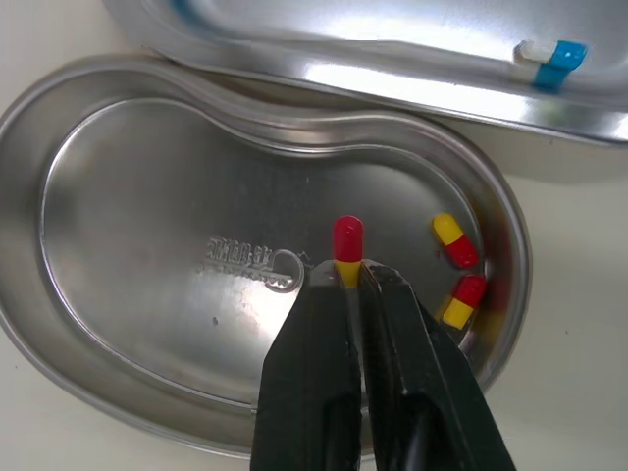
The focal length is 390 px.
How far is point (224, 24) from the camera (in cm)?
14.0
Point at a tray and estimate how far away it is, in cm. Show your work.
Location: (171, 203)
Edge pixels: (211, 449), (286, 107)
Apparent size = √((286 - 211)² + (449 - 107)²) = 350 px
Physical size ≈ 12.2 cm
Depth = focal length × physical size / apparent size = 390 × 12.2 / 350 = 13.6 cm
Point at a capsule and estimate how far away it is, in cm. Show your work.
Location: (458, 247)
Edge pixels: (437, 216), (471, 266)
Apparent size = √((471 - 437)² + (266 - 216)²) = 60 px
Physical size ≈ 2.0 cm
Depth = focal length × physical size / apparent size = 390 × 2.0 / 60 = 13.0 cm
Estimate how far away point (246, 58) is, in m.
0.121
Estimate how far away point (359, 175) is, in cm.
13.9
